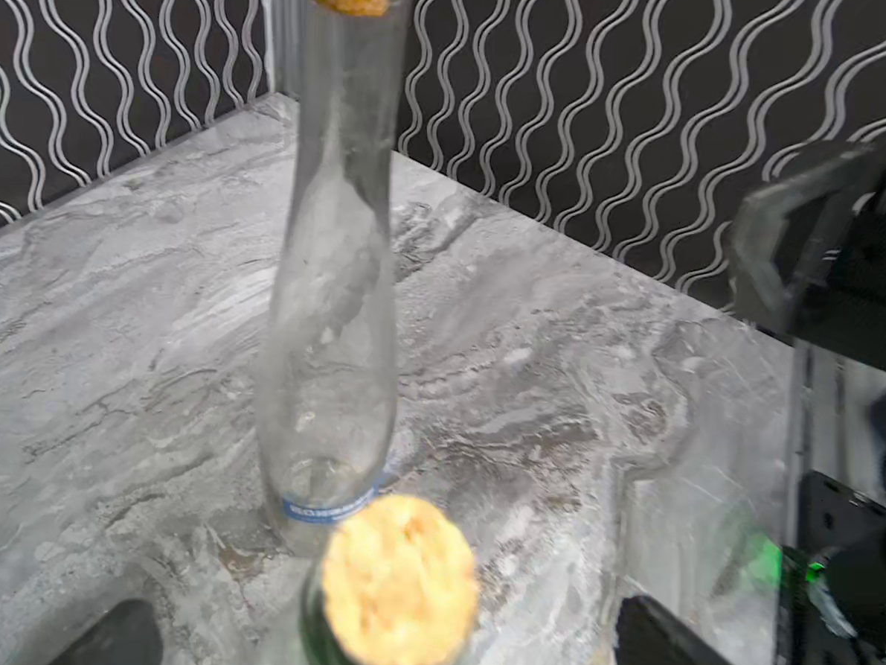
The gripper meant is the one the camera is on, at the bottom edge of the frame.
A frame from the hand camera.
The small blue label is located 190 mm from the end effector's fingertips.
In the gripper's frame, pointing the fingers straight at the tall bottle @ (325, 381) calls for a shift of 28 mm to the left and 20 mm down.
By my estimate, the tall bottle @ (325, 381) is 212 mm from the camera.
